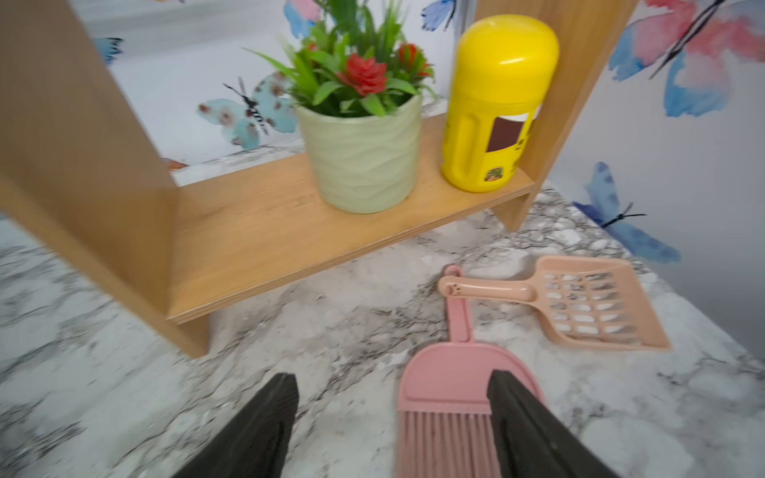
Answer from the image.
**What's the planar correction from the current tool axis to the bottle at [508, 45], in centimetres?**
8.4 cm to the right / 11.6 cm up

**In gripper-forward terms, how far away is the bottle from the tips, in centimetres?**
15.9 cm

